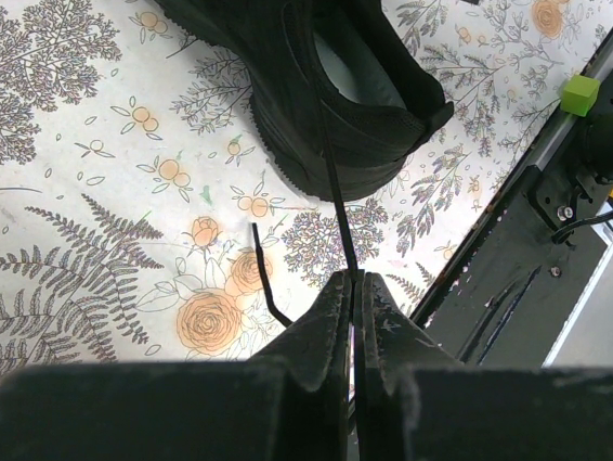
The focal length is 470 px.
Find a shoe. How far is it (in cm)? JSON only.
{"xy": [288, 10], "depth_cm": 23.4}
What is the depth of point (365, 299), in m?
0.111
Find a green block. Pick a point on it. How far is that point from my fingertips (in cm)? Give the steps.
Where the fingertips would meet: pixel (359, 283), depth ≈ 14.9 cm
Green block: pixel (582, 89), depth ≈ 43.2 cm
Ahead = object depth - fingertip depth = 43.2 - 14.9 = 28.3 cm
Right of the fingertips ≈ 20.4 cm
Down from the fingertips ≈ -14.4 cm
Total distance = √(ahead² + right² + down²) = √(28.3² + 20.4² + (-14.4)²) = 37.7 cm
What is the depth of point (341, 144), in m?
0.256
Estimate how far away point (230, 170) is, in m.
0.307
